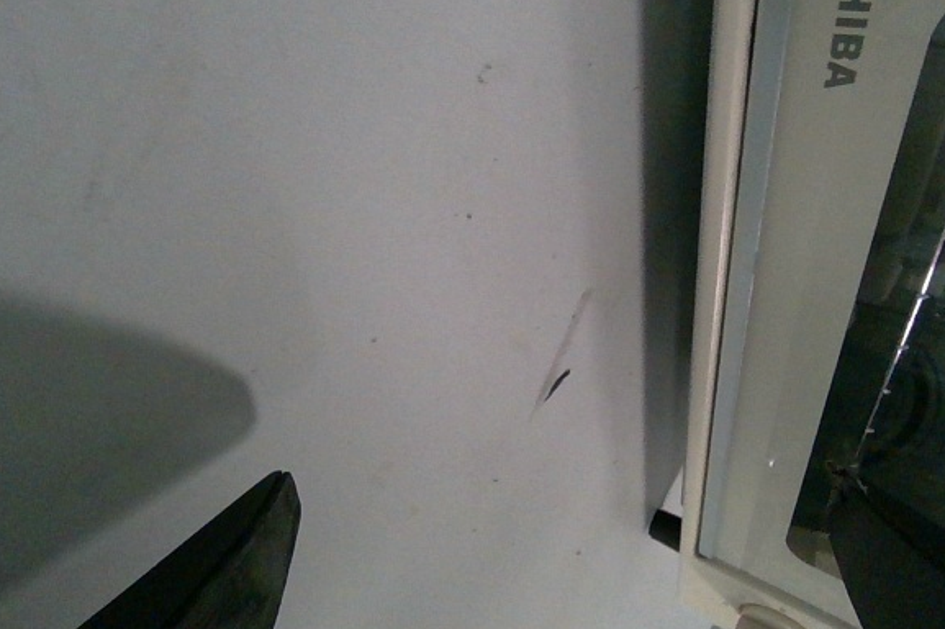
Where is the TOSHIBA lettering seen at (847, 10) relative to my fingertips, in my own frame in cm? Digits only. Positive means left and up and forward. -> (-6, 6, 7)
